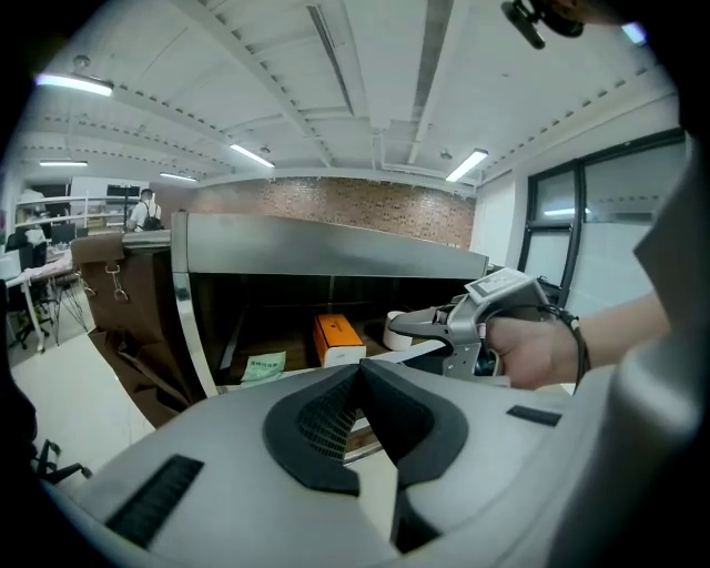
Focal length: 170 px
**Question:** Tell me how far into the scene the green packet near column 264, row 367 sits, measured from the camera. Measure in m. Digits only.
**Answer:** 0.310

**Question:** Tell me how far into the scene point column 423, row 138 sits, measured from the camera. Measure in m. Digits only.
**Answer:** 1.893

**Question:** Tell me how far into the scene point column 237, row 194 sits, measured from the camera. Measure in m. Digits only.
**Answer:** 3.548

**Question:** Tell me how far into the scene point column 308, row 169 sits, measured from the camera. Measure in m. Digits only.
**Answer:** 3.382

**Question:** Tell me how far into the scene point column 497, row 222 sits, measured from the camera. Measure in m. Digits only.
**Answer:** 2.484

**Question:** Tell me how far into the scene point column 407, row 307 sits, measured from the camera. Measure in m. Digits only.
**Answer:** 0.814

